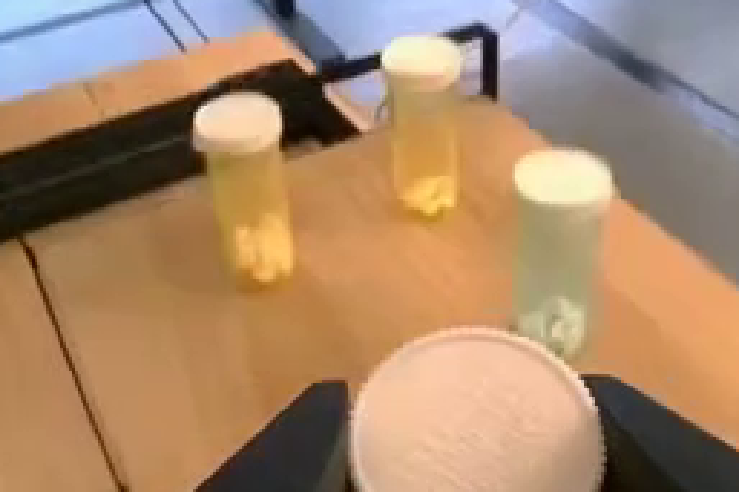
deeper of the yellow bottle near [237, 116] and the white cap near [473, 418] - The yellow bottle.
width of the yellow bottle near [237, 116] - 2 cm.
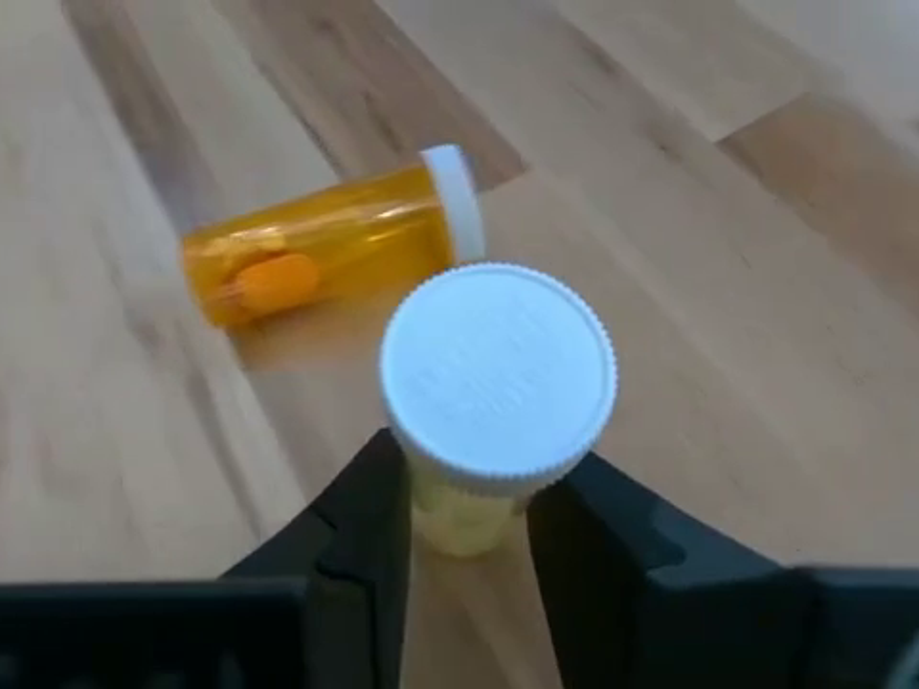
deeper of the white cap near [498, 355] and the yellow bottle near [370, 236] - The yellow bottle.
